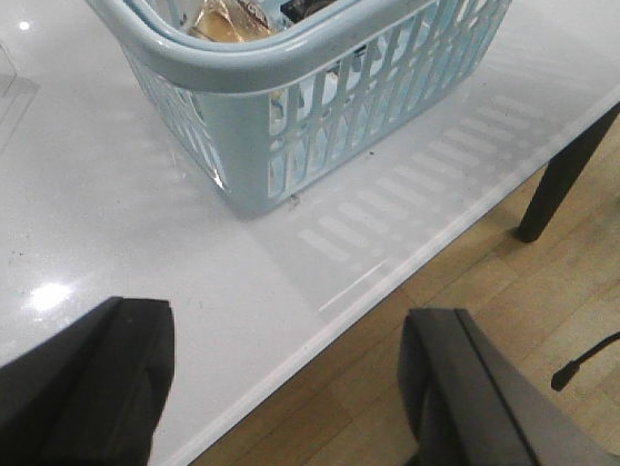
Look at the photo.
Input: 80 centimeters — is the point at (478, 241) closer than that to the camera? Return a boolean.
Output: false
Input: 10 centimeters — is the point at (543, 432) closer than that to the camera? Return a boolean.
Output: true
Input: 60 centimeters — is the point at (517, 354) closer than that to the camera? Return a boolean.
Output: false
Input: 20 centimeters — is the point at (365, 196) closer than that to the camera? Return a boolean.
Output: false
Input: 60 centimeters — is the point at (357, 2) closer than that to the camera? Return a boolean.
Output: true
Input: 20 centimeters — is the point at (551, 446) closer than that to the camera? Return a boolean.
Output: true
